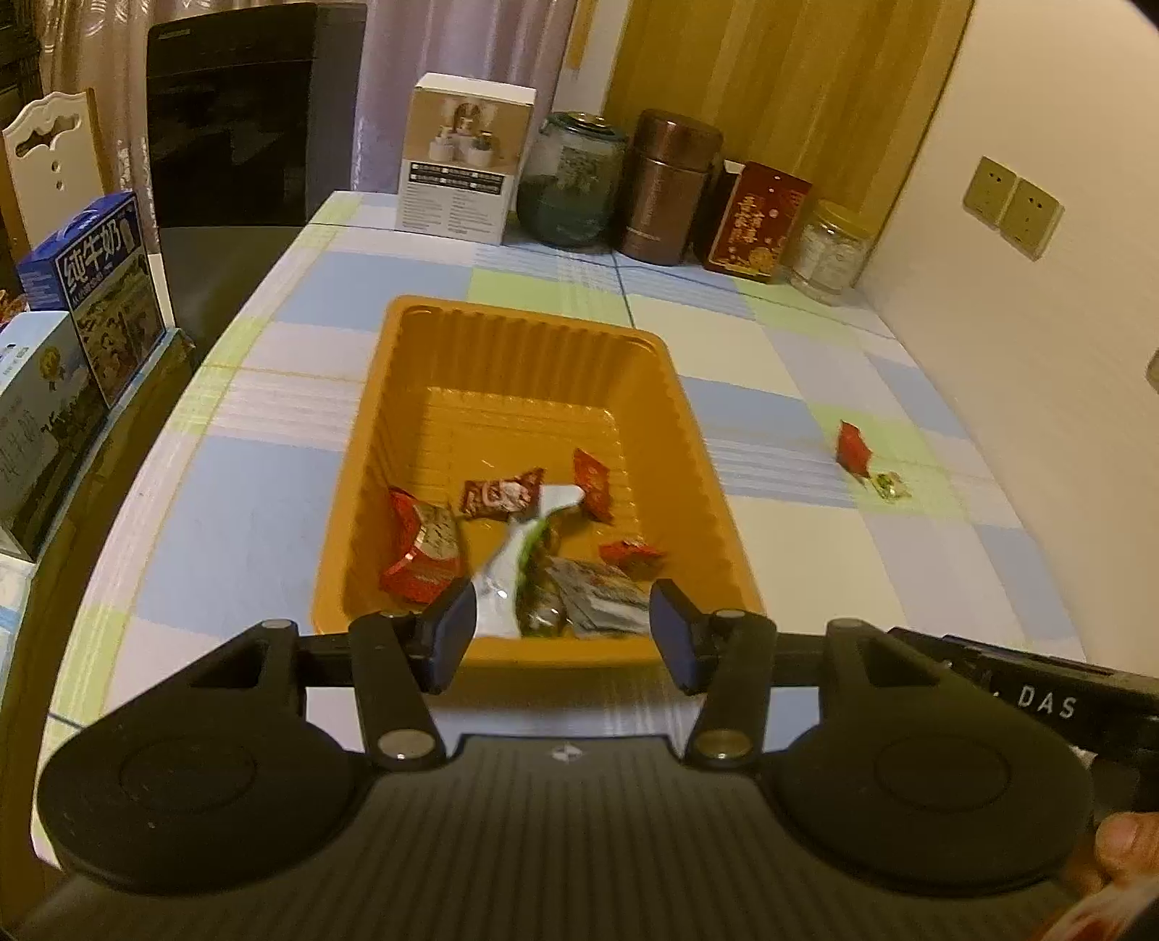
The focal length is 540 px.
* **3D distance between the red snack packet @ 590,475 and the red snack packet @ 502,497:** 7 centimetres
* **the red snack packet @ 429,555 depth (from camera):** 28 centimetres
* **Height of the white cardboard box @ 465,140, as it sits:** 18 centimetres
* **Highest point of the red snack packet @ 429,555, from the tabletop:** 4 centimetres
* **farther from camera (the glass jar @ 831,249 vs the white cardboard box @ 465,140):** the glass jar
